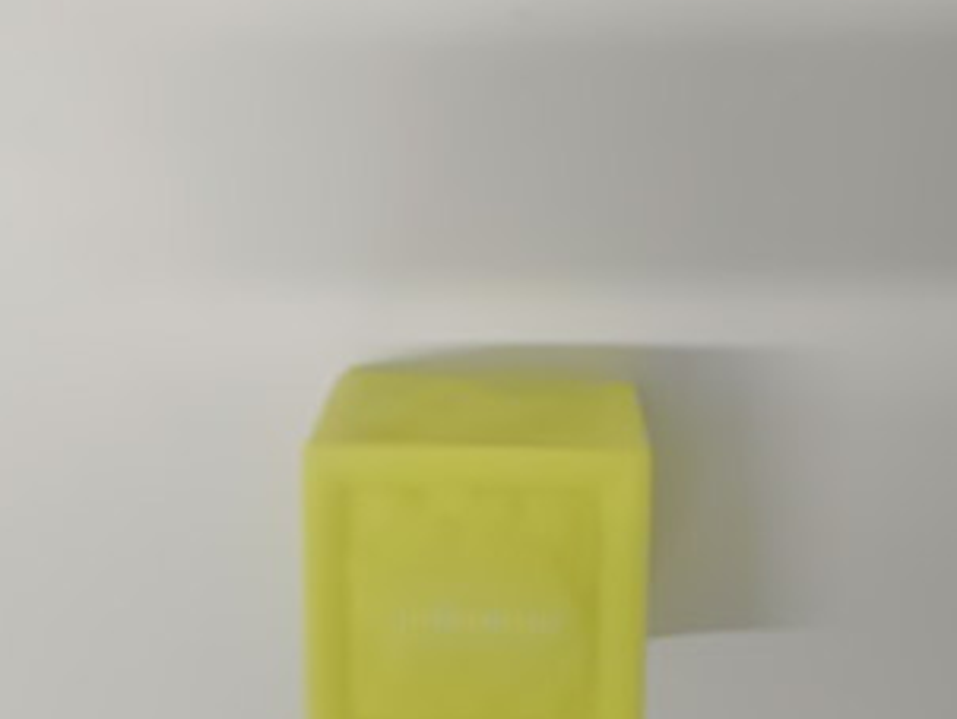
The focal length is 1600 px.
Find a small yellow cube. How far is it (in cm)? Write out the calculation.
Location: (480, 508)
Opposite edges: (308, 568), (647, 579)
Size in pixels = √((647 − 308)² + (579 − 568)²) = 339 px
Actual size ≈ 5.3 cm
Distance from the camera = focal length × actual size ÷ size in pixels = 1600 × 5.3 ÷ 339 = 25.0 cm
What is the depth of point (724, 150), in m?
0.279
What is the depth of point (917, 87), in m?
0.275
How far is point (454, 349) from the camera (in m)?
0.289
